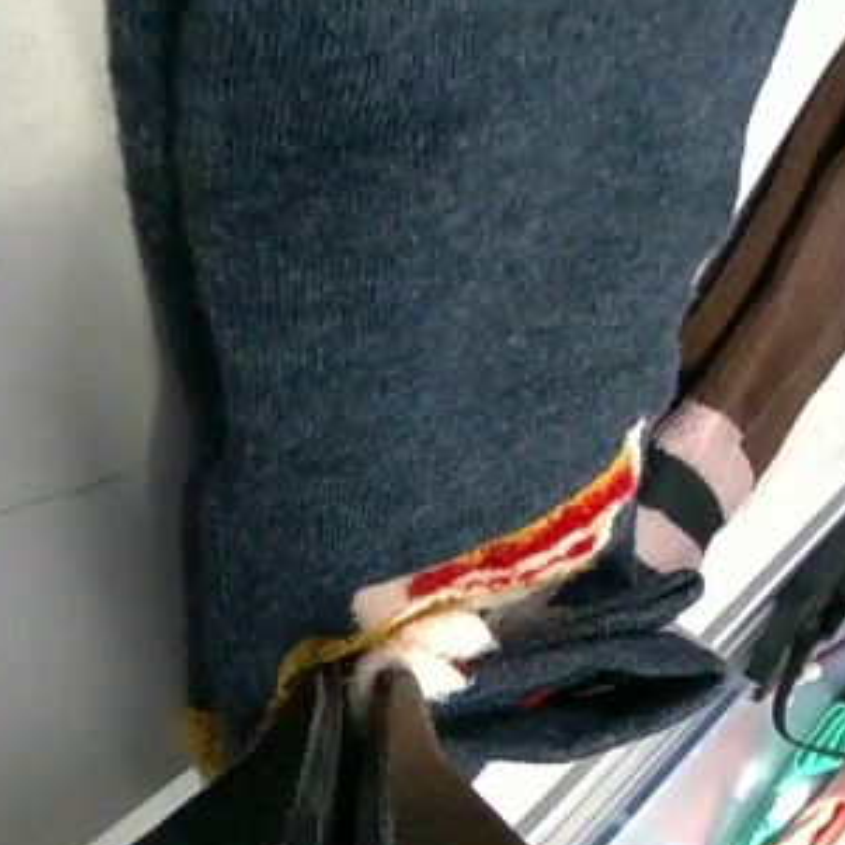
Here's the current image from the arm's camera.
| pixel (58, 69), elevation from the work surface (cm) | 0 |
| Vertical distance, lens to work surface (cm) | 7 |
